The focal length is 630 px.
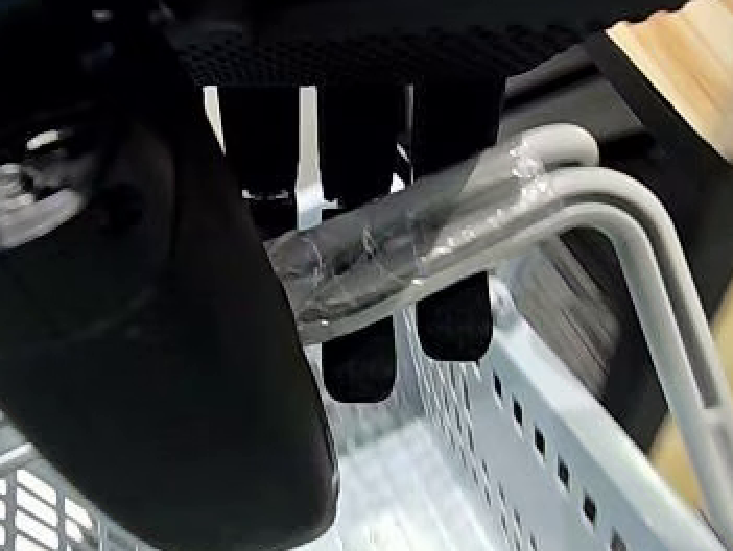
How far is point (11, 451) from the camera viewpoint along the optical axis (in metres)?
0.094

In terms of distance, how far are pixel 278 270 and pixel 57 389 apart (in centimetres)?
4.5

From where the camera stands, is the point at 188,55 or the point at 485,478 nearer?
the point at 188,55

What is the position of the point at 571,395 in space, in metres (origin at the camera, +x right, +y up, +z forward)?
(0.068, -0.040, 0.219)

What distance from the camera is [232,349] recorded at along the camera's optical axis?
62 mm

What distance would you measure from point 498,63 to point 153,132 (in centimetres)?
4.3

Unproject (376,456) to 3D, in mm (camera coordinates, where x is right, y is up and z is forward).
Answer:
(5, -109, 384)

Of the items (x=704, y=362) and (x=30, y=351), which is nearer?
(x=30, y=351)

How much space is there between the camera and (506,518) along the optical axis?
30.3 centimetres

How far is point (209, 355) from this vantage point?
61 mm

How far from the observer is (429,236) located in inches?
3.91

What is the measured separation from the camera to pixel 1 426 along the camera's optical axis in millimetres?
92

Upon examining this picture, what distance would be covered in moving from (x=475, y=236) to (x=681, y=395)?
0.185 ft

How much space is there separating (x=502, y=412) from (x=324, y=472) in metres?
0.193

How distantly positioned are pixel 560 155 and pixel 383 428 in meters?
0.312

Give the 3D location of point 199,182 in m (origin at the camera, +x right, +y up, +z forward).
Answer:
(-0.016, 0.009, 0.058)

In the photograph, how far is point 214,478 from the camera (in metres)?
0.069

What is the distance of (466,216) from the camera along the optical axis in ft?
0.329

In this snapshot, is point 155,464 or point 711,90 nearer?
point 155,464

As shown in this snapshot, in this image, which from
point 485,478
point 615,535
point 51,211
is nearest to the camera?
point 51,211

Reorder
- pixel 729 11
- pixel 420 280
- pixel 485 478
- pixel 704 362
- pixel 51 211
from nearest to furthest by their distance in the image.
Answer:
pixel 51 211 < pixel 420 280 < pixel 704 362 < pixel 729 11 < pixel 485 478

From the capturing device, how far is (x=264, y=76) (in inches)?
3.04

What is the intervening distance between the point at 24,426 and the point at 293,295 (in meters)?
0.046
